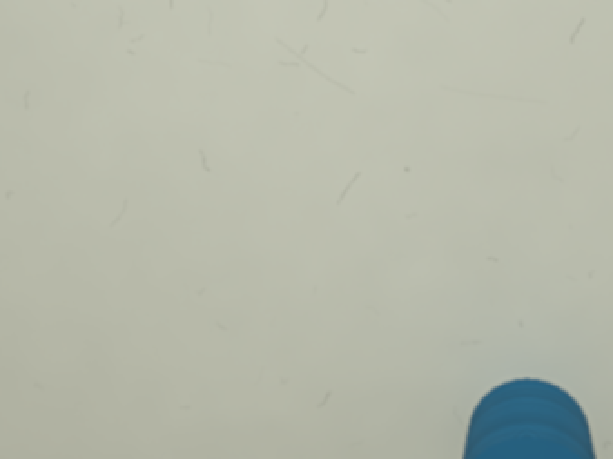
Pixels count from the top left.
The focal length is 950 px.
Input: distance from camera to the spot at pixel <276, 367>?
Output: 0.246 meters.
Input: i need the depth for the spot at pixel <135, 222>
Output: 0.250 meters.
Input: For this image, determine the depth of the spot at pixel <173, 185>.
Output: 0.246 meters.
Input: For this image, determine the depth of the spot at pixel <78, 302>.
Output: 0.256 meters.
